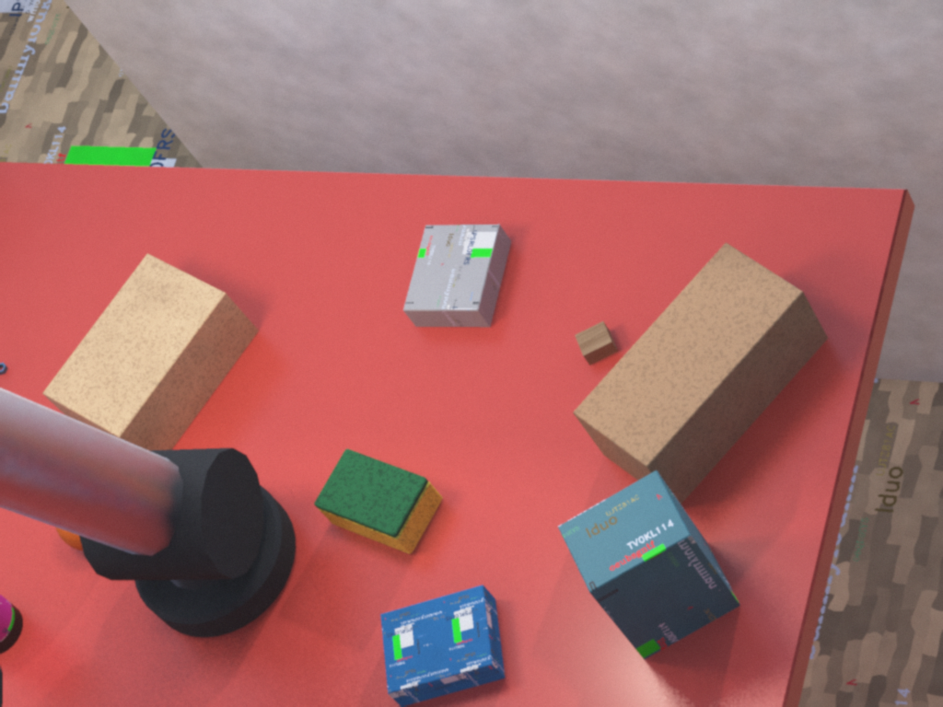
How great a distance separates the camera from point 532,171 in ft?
9.165

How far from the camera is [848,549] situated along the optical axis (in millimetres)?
2909

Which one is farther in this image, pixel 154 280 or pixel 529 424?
pixel 154 280

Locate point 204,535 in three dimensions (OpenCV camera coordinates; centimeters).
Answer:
(-21.1, 14.4, 209.2)

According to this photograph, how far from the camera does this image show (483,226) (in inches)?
89.33

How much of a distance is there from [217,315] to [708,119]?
1.909 feet

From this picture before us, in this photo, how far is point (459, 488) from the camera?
2180mm

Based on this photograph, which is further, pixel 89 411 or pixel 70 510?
pixel 89 411

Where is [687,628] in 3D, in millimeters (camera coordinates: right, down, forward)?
(165, 210, 2023)

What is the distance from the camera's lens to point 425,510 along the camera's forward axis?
2163 mm

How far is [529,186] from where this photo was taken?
2310 millimetres

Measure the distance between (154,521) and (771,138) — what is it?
83.5cm

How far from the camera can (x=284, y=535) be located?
2.190 m

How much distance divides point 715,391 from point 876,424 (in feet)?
3.172

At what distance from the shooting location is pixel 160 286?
232.3 cm

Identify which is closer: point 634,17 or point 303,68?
point 634,17

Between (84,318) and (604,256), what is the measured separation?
0.507 meters

